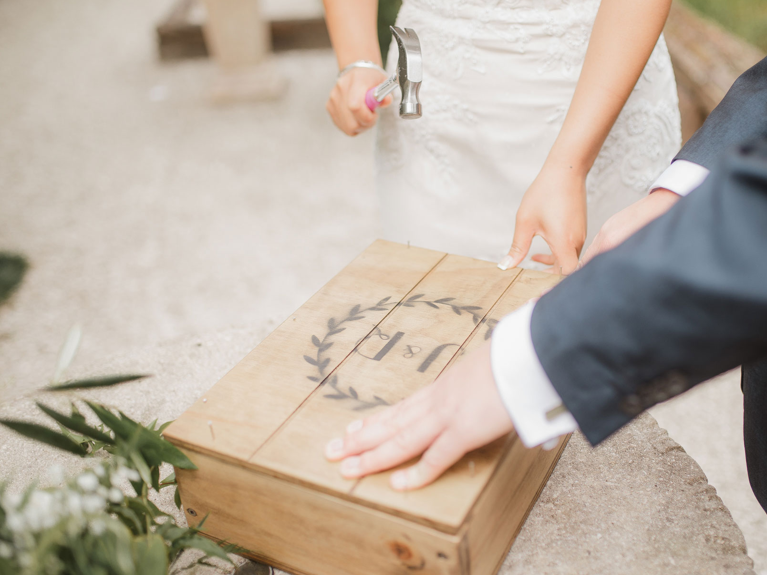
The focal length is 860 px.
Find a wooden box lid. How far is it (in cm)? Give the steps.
Location: (359, 374)
Endpoints: (225, 460), (537, 272)
Span in the image = √((537 − 225)² + (460 − 272)²) = 364 px
True span ≈ 34.2 cm
Depth = focal length × true span / span in the image = 860 × 34.2 / 364 = 80.8 cm
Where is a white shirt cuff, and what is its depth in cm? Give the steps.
Location: (526, 382)
Endpoints: (503, 317), (549, 447)
Span in the image = √((549 − 503)² + (447 − 317)²) = 138 px
True span ≈ 10.0 cm
Depth = focal length × true span / span in the image = 860 × 10.0 / 138 = 62.3 cm
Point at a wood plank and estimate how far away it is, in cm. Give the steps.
Location: (300, 353)
Endpoints: (193, 448), (417, 248)
Span in the image = √((417 − 193)² + (448 − 248)²) = 300 px
True span ≈ 28.6 cm
Depth = focal length × true span / span in the image = 860 × 28.6 / 300 = 82.0 cm
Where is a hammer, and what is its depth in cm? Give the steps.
Location: (401, 76)
Endpoints: (400, 117), (411, 28)
Span in the image = √((411 − 400)² + (117 − 28)²) = 90 px
True span ≈ 10.0 cm
Depth = focal length × true span / span in the image = 860 × 10.0 / 90 = 95.6 cm
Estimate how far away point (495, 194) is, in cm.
118.3
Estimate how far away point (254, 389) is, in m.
0.774
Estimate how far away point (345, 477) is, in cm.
69.1
